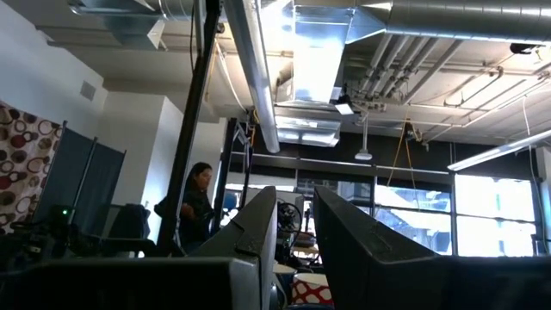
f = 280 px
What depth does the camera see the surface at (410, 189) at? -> About 377.5cm.
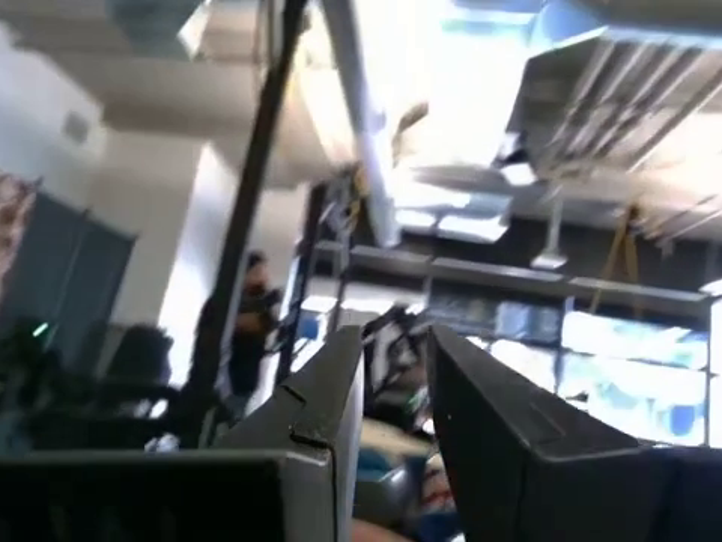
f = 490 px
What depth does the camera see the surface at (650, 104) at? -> About 248.3cm.
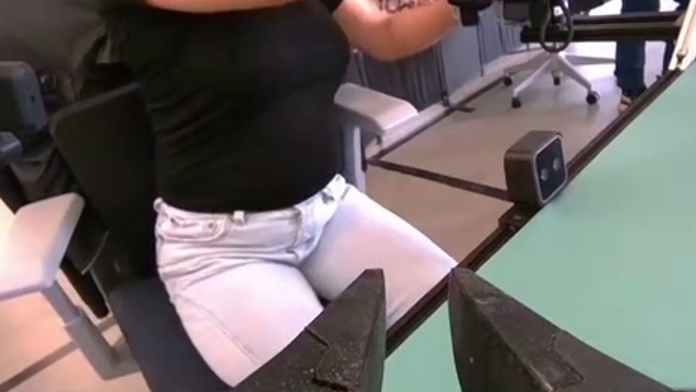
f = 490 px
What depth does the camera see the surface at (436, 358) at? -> About 27.2cm.
